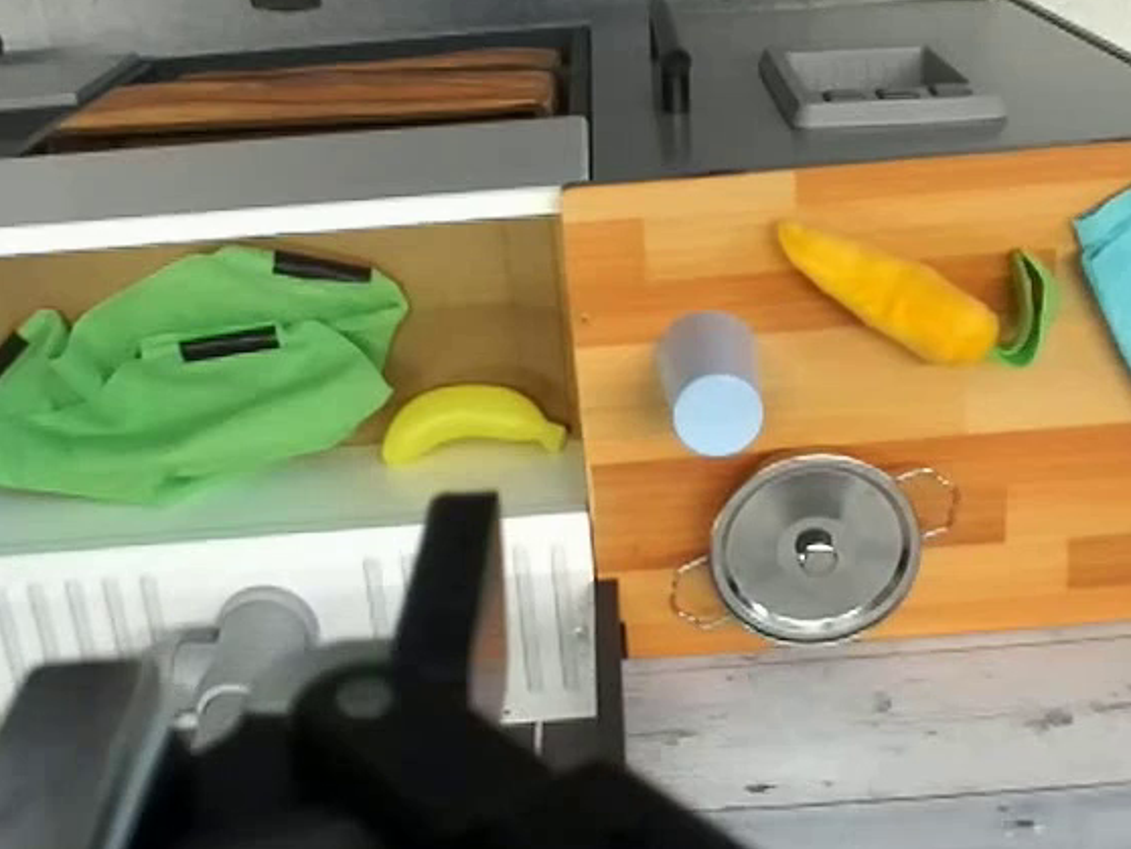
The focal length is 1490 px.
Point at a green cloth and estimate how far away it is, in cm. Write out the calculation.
Pixel: (185, 386)
Opposite edges: (149, 274), (209, 482)
Span in pixels = sqrt((209 - 149)^2 + (482 - 274)^2) = 216 px
Real span ≈ 11.2 cm
Depth = focal length * real span / span in pixels = 1490 * 11.2 / 216 = 77.3 cm
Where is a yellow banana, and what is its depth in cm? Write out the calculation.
Pixel: (473, 422)
Opposite edges: (385, 429), (546, 413)
Span in pixels = sqrt((546 - 385)^2 + (429 - 413)^2) = 162 px
Real span ≈ 8.7 cm
Depth = focal length * real span / span in pixels = 1490 * 8.7 / 162 = 80.0 cm
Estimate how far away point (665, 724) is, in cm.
68.9
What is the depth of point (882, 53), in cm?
90.1
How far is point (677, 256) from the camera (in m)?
0.68
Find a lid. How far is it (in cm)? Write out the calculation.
Pixel: (860, 554)
Opposite edges: (729, 501), (902, 598)
Span in pixels = sqrt((902 - 729)^2 + (598 - 501)^2) = 198 px
Real span ≈ 9.4 cm
Depth = focal length * real span / span in pixels = 1490 * 9.4 / 198 = 70.7 cm
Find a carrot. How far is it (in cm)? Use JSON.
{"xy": [894, 294], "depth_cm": 65.9}
